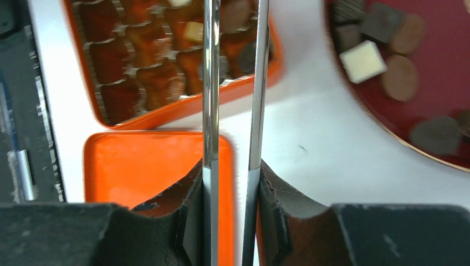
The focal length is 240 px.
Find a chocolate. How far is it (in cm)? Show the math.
Pixel: (400, 77)
Edge pixels: (394, 98), (407, 58)
Size in the image = sqrt((407 - 394)**2 + (98 - 58)**2) = 42 px
True size ~ 3.4 cm
Distance from the camera = focal length * true size / size in the image = 240 * 3.4 / 42 = 19.4 cm
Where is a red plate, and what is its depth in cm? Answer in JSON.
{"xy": [439, 58], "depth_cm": 20.3}
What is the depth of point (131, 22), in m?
0.25
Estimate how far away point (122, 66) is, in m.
0.26
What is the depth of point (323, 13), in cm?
20.6
